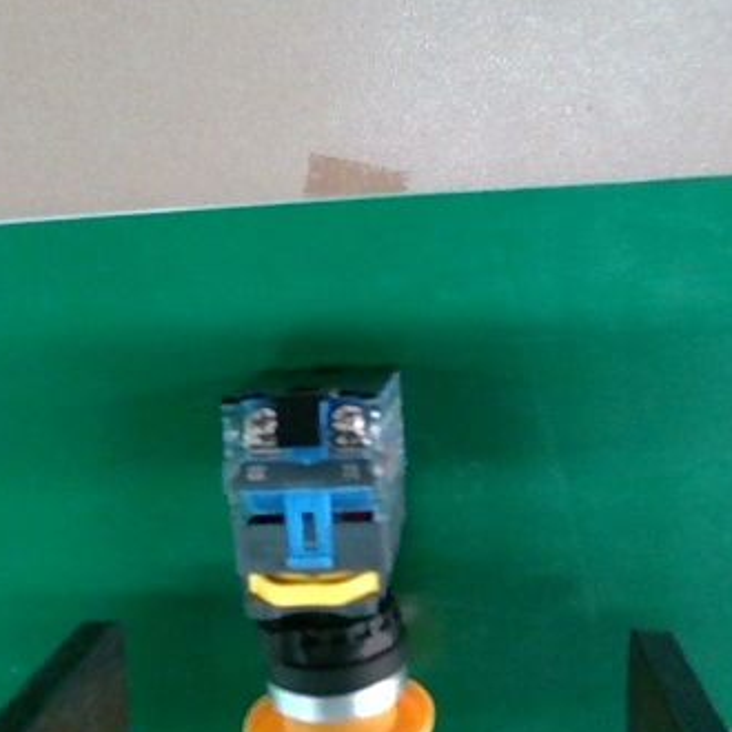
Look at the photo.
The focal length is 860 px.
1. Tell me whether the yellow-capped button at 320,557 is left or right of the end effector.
left
